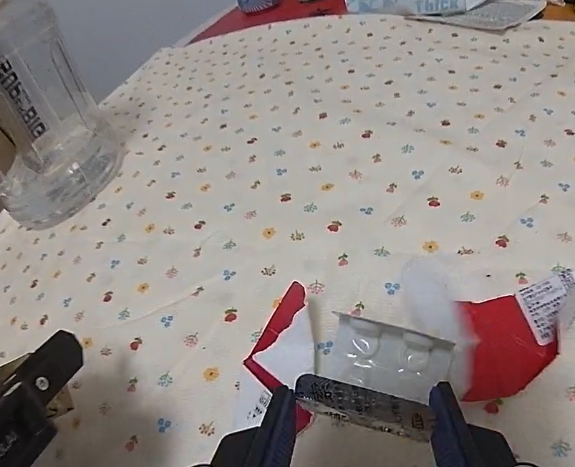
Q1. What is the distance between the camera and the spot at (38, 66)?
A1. I'd estimate 277 millimetres.

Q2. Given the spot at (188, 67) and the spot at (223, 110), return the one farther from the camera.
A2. Farther: the spot at (188, 67)

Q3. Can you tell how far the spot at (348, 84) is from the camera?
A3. It's 359 millimetres away.

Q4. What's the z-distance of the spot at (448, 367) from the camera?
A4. Approximately 133 millimetres.

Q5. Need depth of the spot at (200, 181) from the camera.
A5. I'd say 310 millimetres.

